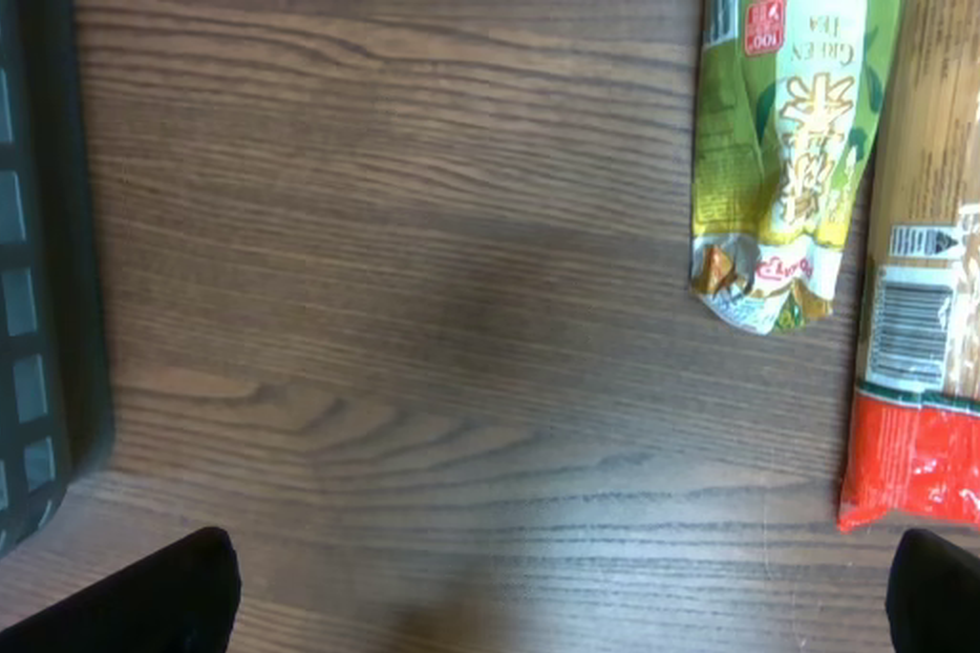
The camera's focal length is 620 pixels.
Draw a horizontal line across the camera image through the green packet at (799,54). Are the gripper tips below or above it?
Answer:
below
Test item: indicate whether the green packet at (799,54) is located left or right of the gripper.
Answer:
right
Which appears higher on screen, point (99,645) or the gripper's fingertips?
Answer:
the gripper's fingertips
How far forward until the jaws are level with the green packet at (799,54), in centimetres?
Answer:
13.5
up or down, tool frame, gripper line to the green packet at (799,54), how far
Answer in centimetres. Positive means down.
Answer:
-7.0
